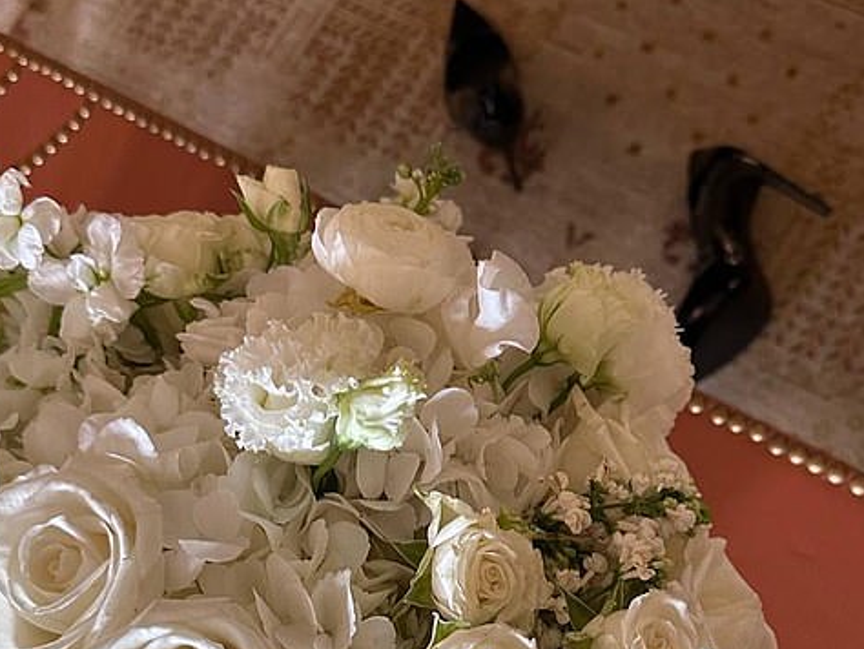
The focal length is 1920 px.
**How far is point (771, 319) from me, looking through this camera? Roughly is fine. Answer in a sentence.**
It's 1.5m away.

**Would you say the black high heel shoe at (728, 254) is behind point (316, 516), depth-wise, from the camera's view? (Y/N)**
Y

**The black high heel shoe at (728, 254) to point (316, 516), how far? Roughly is fine. Tell me briefly.**
0.7m or so.

**Could you estimate how far point (268, 68) is from the camera? Roughly is fine. Tell me briefly.**
1.7m.

**For this image, determine the depth of point (305, 33). Roughly is fine. Answer in a sentence.**
Point (305, 33) sits about 1.7m away.

